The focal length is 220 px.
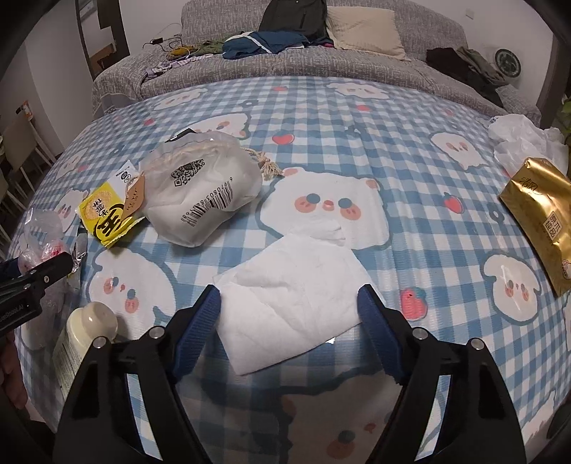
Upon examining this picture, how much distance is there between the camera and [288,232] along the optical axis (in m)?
0.152

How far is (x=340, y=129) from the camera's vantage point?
0.227 m

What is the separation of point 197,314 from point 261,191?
4.51 inches

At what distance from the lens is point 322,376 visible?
0.332 ft

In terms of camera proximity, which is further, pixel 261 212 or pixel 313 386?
pixel 261 212

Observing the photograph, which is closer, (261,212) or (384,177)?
(261,212)

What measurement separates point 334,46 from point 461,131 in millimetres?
923

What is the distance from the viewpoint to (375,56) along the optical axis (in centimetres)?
72.7

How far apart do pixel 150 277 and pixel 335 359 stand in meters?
0.135

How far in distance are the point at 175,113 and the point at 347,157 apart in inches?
11.02

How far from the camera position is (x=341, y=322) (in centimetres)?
11.5

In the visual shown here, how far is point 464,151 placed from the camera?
220 mm

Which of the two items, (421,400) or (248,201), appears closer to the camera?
(421,400)

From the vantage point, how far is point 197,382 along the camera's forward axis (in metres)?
0.097

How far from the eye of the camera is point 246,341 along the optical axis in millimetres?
109

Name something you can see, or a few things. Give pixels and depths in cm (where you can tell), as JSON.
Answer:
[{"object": "cream lotion tube", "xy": [82, 336]}, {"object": "flat white tissue", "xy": [296, 296], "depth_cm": 12.1}, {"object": "gold tissue pack", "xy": [542, 217]}, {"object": "pouch", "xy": [203, 192], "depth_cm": 12.5}]

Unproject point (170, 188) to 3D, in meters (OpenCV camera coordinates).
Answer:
(-0.083, -0.030, 0.132)

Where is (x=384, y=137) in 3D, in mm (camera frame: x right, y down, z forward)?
(108, -109, 221)
